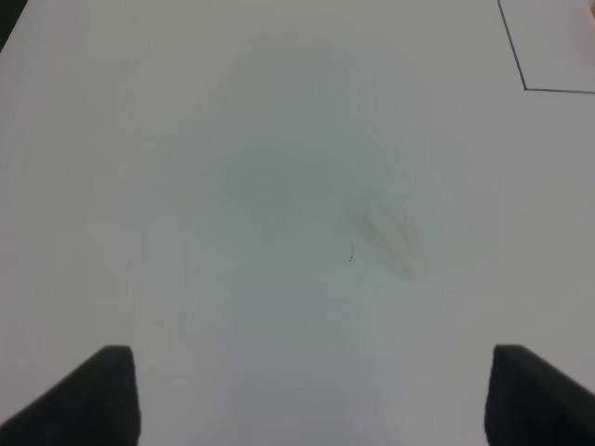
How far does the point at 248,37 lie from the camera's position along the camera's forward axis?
0.55 meters

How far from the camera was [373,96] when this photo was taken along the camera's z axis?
510mm

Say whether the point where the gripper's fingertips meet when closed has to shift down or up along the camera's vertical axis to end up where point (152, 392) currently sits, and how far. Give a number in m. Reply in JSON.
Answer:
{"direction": "down", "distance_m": 0.072}

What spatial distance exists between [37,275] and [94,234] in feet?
0.15

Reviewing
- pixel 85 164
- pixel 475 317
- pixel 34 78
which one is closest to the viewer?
pixel 475 317

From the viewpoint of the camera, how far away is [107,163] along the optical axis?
44.9 centimetres

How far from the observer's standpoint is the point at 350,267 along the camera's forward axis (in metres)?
0.41

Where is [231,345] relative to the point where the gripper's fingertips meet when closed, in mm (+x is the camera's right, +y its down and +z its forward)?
(-50, 48, 246)

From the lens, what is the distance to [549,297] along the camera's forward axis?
407 millimetres

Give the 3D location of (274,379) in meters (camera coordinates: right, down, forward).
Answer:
(-0.018, 0.097, 0.359)

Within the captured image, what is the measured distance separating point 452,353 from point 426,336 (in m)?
0.02

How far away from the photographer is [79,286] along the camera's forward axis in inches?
15.20

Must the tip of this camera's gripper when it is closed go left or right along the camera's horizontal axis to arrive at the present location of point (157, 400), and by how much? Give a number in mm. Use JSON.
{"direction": "left", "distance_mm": 92}

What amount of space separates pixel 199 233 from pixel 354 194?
0.12 metres

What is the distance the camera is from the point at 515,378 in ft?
0.36

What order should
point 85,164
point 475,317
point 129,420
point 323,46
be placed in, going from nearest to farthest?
1. point 129,420
2. point 475,317
3. point 85,164
4. point 323,46

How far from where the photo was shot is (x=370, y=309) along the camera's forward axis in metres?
0.39

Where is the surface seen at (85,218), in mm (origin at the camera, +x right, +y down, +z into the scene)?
(-160, -6, 418)

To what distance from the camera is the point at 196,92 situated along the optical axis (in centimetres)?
50.1

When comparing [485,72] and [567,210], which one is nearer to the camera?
[567,210]

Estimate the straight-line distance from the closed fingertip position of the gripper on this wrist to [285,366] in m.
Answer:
0.25

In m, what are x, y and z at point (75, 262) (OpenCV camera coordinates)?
(-0.158, 0.025, 0.396)

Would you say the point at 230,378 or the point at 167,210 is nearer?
the point at 230,378

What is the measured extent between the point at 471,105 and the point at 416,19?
4.97 inches

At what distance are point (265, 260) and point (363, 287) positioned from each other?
73 mm

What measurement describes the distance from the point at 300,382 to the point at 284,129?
219mm

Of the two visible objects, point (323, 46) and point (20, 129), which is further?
point (323, 46)
